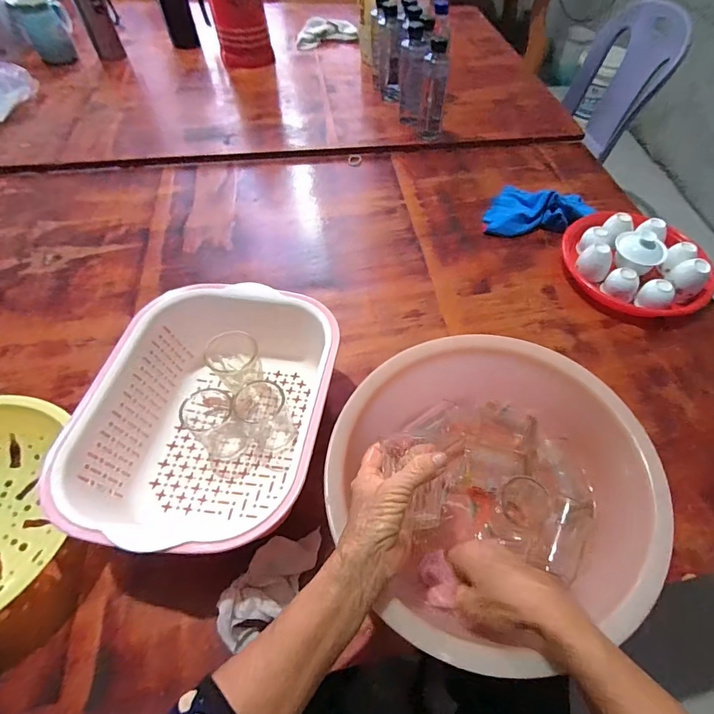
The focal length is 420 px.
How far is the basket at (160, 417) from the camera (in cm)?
47.9
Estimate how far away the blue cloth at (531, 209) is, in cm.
77.8
